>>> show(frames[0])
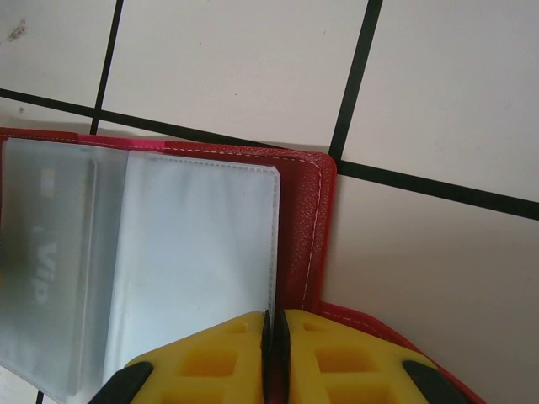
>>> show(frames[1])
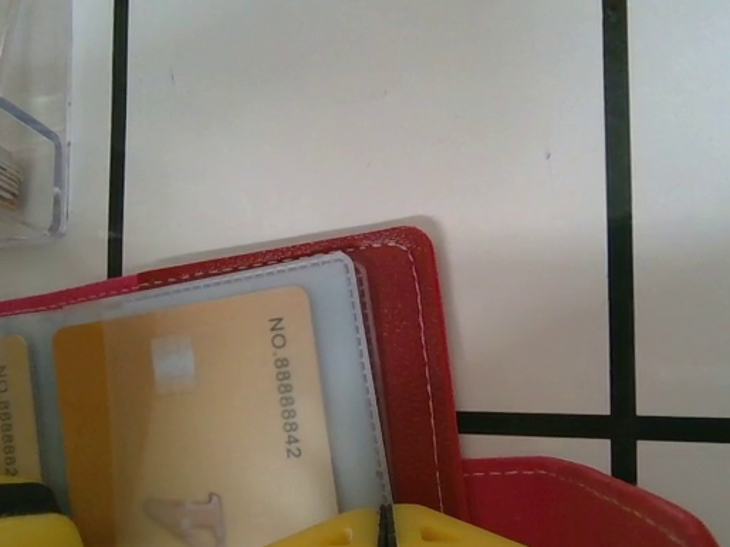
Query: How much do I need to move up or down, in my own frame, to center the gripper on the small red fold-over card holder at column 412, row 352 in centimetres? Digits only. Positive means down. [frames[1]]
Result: -2.5
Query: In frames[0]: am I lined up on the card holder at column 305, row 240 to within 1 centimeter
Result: nope
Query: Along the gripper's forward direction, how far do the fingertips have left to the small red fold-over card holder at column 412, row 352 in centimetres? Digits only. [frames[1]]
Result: 1.7
